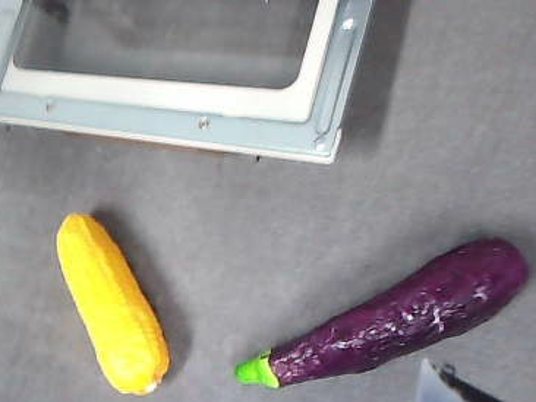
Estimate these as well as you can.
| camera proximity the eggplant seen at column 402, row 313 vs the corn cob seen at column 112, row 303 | The eggplant |
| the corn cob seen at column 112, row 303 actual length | 133 millimetres |
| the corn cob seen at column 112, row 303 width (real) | 42 millimetres |
